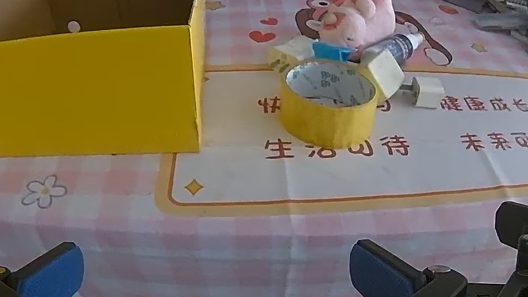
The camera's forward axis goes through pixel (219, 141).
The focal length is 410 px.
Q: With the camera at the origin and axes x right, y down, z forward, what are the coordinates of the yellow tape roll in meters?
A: (0.079, -0.026, 0.336)
